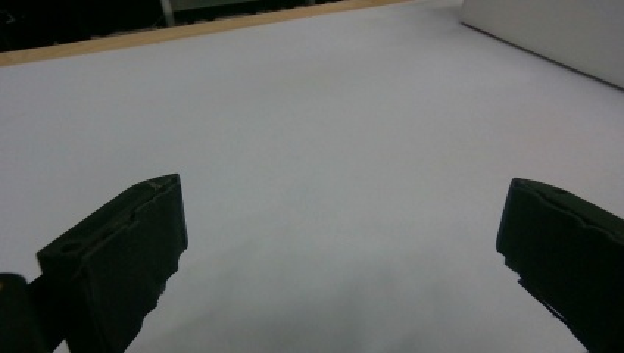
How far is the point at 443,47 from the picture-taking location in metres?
0.377

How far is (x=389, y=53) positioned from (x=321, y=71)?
0.091 m

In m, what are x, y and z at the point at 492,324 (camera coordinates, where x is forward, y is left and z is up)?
(0.151, -0.086, -0.070)

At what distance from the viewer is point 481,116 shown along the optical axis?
10.78 inches

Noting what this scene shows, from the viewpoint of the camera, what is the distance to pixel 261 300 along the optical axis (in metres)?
0.155

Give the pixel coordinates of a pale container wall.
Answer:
(552, 34)

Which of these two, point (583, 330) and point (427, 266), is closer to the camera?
point (583, 330)

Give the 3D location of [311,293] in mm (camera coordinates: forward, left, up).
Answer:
(158, 0, -58)

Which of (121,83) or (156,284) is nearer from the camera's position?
(156,284)

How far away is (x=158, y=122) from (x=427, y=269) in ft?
0.729

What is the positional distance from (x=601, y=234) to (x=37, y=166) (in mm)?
286

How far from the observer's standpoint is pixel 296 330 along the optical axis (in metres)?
0.146

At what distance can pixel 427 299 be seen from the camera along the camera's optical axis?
0.158 metres

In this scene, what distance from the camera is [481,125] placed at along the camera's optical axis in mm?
265

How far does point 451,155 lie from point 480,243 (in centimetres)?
7.7

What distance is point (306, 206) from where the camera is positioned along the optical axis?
0.197 metres

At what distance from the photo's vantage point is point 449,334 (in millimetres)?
147

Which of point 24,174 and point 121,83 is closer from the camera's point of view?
point 24,174
